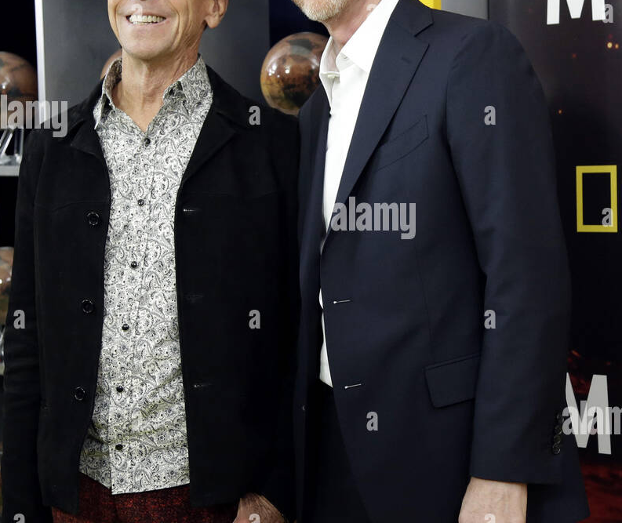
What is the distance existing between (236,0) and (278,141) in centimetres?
93

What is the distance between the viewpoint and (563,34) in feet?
6.97

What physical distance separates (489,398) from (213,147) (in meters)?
0.67

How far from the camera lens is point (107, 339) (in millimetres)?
1767

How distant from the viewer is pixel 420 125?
152cm

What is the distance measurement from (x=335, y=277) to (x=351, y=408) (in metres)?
0.21

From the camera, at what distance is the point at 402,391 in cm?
152

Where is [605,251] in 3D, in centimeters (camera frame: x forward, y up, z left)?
(210, 2, -63)

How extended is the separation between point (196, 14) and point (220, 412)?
73cm

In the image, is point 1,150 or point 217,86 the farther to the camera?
point 1,150

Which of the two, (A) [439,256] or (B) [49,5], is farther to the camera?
(B) [49,5]

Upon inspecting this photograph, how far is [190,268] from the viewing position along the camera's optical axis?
174cm

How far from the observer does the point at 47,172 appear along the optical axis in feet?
6.01

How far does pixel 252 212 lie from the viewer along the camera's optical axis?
1.77 m

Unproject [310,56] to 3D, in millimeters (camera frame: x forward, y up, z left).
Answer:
(2261, 464, 1)

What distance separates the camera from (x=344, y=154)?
165 centimetres

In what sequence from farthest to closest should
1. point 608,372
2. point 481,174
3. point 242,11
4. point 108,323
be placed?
point 242,11, point 608,372, point 108,323, point 481,174

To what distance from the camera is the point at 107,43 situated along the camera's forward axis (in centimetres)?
290

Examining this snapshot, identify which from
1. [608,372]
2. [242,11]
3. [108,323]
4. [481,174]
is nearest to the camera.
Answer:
[481,174]

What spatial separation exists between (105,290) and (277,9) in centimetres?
130

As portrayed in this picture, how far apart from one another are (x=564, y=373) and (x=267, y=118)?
0.73m

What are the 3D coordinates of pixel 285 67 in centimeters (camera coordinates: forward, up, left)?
(227, 44, 6)
